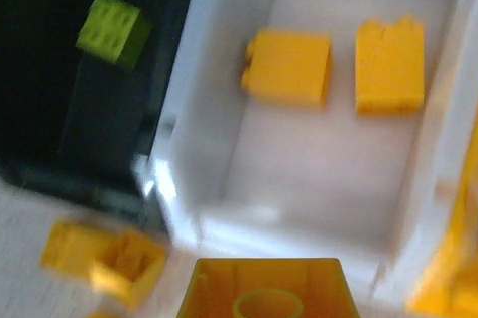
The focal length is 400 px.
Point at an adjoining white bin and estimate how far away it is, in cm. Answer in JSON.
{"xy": [255, 179], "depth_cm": 23.4}
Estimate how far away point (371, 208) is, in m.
0.220
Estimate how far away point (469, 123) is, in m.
0.137
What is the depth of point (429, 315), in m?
0.177
